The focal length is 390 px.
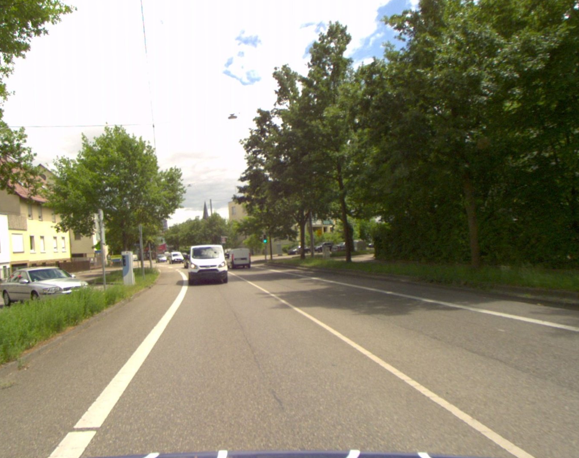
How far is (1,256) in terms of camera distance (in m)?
26.8

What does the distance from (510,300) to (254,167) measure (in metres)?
29.5

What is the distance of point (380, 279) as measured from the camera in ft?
59.8

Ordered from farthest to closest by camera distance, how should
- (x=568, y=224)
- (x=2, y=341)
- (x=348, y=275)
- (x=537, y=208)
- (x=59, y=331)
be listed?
(x=348, y=275), (x=537, y=208), (x=568, y=224), (x=59, y=331), (x=2, y=341)

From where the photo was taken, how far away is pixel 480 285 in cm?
1260

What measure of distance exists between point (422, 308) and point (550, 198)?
6962 mm

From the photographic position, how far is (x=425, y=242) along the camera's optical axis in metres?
24.1

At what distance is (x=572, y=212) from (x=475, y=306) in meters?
6.12

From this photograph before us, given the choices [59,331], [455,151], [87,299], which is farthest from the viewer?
[455,151]

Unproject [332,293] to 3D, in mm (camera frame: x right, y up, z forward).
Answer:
(1450, -2397, 14880)

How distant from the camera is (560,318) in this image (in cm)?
919

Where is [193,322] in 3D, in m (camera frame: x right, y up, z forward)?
(-2.39, -2.26, 9.11)

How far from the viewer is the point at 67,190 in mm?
21164

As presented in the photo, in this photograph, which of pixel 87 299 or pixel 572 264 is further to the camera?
pixel 572 264

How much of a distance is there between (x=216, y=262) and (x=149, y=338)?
1149 cm

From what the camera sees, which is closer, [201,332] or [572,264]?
[201,332]

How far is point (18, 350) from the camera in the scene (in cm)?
512

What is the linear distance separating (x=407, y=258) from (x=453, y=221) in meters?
5.73

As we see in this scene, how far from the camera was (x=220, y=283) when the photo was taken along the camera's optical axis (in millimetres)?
20002

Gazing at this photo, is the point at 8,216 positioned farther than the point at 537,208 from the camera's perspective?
Yes

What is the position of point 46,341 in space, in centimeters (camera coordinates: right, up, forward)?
(-434, -200, 621)

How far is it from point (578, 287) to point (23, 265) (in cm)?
3612

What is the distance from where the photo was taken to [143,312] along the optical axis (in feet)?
34.9
